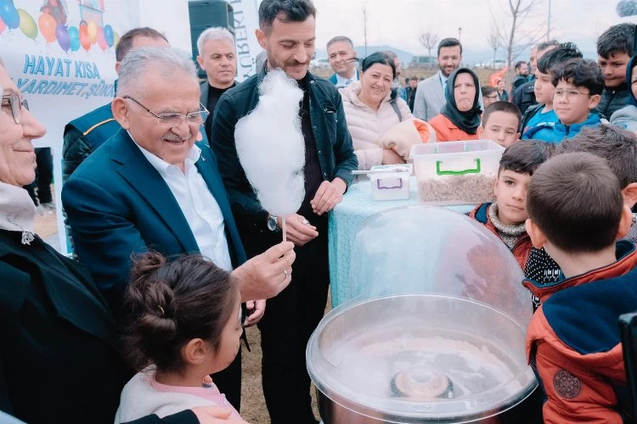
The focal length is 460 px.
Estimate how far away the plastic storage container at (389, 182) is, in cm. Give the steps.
Edges: (367, 174), (410, 174)
Actual span ≈ 20.6 cm
Apparent span = 410 − 367 = 43 px
Distance = focal length × actual span ÷ apparent span = 460 × 20.6 ÷ 43 = 220.4 cm
